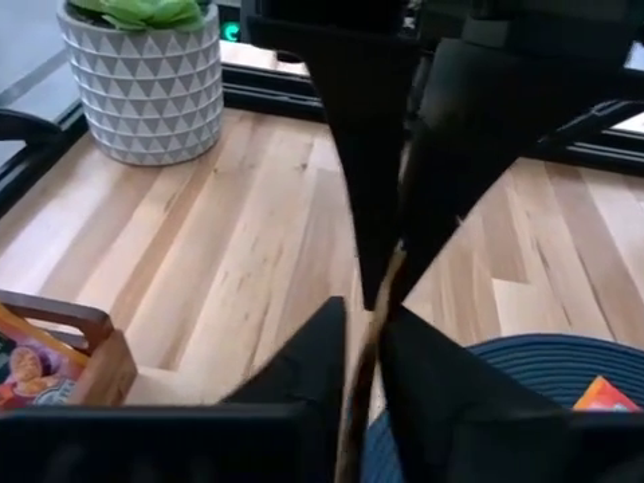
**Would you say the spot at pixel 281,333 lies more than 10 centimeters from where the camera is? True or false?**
true

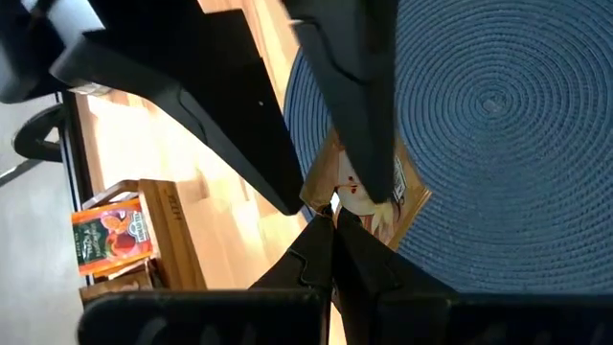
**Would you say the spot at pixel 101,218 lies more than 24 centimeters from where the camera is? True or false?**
true

